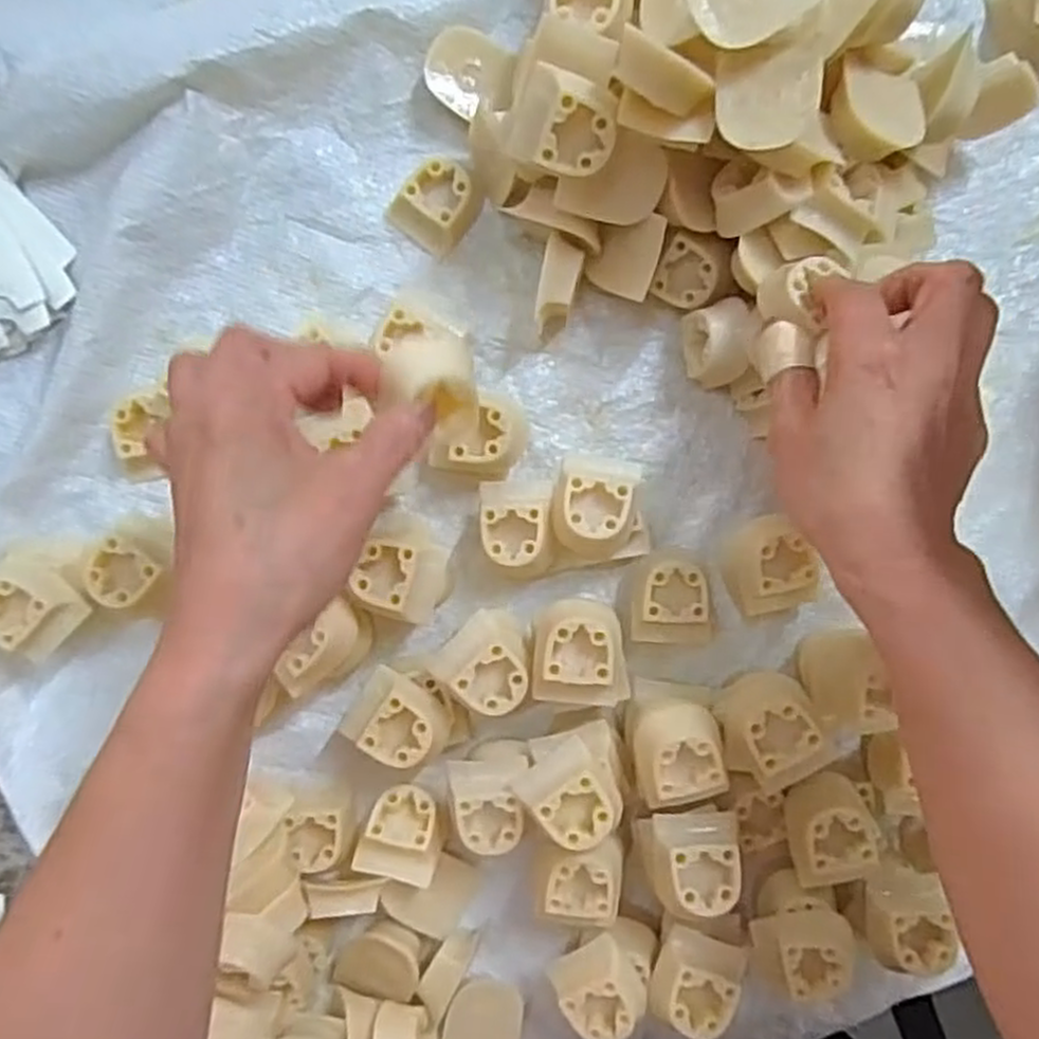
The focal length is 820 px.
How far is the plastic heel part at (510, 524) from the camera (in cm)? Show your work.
Endpoints: (514, 482), (515, 576)
True span ≈ 4.7 cm
Apparent span = √((515 − 514)² + (576 − 482)²) = 94 px
Depth = focal length × true span ÷ apparent span = 820 × 4.7 ÷ 94 = 41.0 cm
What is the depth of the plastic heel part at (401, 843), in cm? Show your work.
Endpoints: (415, 785), (388, 879)
True span ≈ 4.8 cm
Apparent span = √((415 − 388)² + (879 − 785)²) = 98 px
Depth = focal length × true span ÷ apparent span = 820 × 4.8 ÷ 98 = 40.2 cm
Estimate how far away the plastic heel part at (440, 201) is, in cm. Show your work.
Endpoints: (464, 165), (409, 238)
True span ≈ 4.6 cm
Apparent span = √((464 − 409)² + (238 − 165)²) = 91 px
Depth = focal length × true span ÷ apparent span = 820 × 4.6 ÷ 91 = 41.5 cm
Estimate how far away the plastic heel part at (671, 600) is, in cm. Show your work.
Endpoints: (671, 555), (671, 644)
True span ≈ 4.5 cm
Apparent span = 644 − 555 = 89 px
Depth = focal length × true span ÷ apparent span = 820 × 4.5 ÷ 89 = 41.5 cm
